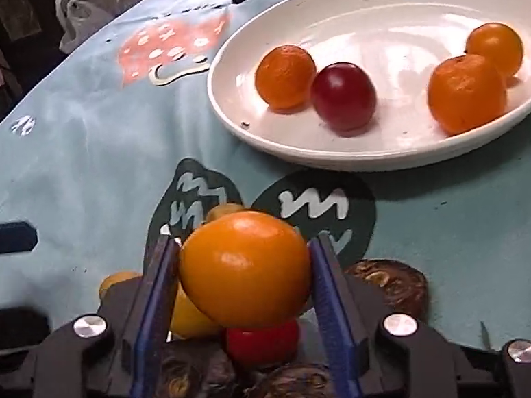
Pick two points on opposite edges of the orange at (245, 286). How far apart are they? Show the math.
Actual size ≈ 3.3 cm
Endpoints: (245, 209), (245, 330)
Apparent size = 330 - 209 = 121 px
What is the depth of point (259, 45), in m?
0.357
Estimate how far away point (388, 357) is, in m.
0.073
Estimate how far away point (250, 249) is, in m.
0.106
